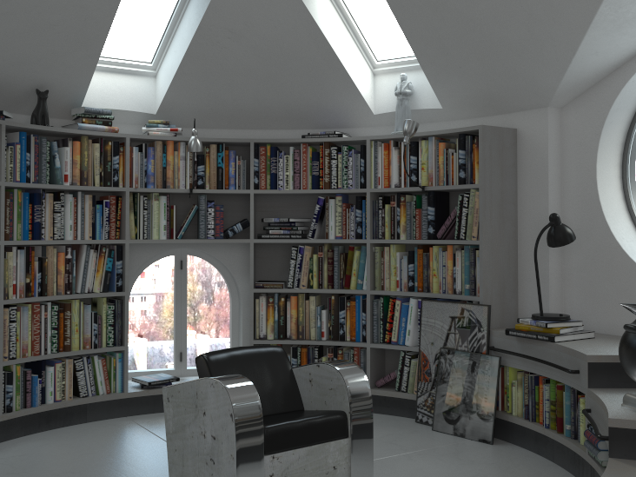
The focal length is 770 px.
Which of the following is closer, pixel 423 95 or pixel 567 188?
pixel 567 188

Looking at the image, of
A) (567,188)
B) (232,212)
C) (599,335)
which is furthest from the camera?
(232,212)

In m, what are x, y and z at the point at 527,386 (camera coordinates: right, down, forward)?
(1.30, 0.91, 4.80)

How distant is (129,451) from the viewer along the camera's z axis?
15.6 ft

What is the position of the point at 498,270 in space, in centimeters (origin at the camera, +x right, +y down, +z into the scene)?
(122, 22, 520)

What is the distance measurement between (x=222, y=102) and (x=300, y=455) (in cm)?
315

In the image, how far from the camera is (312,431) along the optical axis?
3.74m

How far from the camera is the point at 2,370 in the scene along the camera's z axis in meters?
4.96

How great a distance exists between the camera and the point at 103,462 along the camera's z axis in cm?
454

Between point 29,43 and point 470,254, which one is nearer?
point 29,43

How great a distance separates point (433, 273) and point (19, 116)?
10.3ft

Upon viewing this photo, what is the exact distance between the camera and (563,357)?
4.38 metres

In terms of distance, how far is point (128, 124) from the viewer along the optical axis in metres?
5.96

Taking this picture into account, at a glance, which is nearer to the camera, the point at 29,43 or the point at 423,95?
the point at 29,43

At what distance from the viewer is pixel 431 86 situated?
17.9 feet

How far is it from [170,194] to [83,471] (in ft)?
7.75

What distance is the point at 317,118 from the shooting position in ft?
20.0

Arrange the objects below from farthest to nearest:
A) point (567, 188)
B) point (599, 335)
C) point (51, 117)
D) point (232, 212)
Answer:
point (232, 212), point (51, 117), point (567, 188), point (599, 335)

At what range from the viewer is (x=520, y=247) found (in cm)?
530

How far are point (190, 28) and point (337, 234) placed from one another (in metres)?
1.85

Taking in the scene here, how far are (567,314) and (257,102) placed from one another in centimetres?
280

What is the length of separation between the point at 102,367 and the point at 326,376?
222cm

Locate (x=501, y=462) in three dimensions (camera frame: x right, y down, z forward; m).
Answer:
(1.07, 1.30, 4.51)
